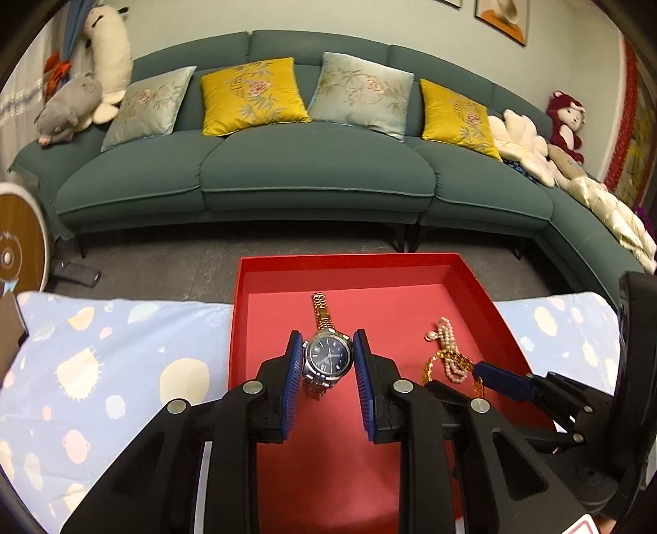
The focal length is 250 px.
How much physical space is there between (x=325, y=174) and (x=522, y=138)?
4.186ft

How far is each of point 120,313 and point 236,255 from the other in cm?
68.9

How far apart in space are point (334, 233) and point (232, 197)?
1.563 feet

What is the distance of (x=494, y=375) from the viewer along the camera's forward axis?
0.497 ft

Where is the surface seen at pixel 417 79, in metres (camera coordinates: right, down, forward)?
(0.449, -1.008, 0.963)

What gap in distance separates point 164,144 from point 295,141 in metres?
0.475

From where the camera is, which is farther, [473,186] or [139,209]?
[473,186]

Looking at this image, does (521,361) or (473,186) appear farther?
(473,186)

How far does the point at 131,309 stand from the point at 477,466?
0.306 meters

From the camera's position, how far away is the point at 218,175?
61.1cm

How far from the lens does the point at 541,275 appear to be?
3.308ft

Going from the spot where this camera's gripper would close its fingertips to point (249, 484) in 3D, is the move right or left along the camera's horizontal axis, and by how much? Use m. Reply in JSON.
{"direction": "left", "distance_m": 0.019}

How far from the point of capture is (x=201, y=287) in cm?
75.0

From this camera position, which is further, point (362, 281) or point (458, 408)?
point (362, 281)

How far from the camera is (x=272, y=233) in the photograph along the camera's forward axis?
98.1 cm

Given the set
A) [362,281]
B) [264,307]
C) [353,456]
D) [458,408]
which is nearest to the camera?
[458,408]

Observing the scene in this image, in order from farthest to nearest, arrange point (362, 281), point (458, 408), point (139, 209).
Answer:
point (139, 209) → point (362, 281) → point (458, 408)

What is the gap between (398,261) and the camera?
261 mm

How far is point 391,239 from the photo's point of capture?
1036 mm

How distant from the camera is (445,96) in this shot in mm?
902

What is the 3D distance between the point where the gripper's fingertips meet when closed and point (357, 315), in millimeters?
125

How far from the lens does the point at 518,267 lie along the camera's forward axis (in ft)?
3.372

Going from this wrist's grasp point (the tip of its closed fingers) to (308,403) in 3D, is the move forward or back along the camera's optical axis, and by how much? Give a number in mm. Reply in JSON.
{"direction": "forward", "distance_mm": 52}

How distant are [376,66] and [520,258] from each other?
1.189 m

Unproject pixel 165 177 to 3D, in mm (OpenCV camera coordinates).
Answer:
(-473, -284, 581)

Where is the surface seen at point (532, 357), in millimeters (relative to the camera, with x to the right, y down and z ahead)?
(245, 98, 224)

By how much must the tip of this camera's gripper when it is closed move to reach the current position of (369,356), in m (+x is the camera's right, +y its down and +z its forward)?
(0.016, -0.002, -0.031)
